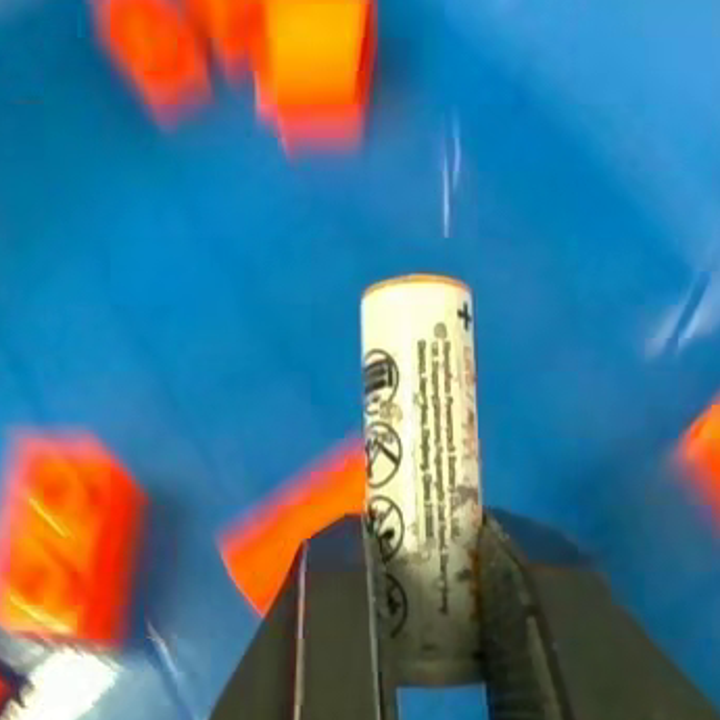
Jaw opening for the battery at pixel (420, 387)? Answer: Roughly 0.5 inches.
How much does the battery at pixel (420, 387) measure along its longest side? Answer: Roughly 2.0 inches.
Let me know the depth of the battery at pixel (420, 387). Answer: Estimated at 3.9 inches.
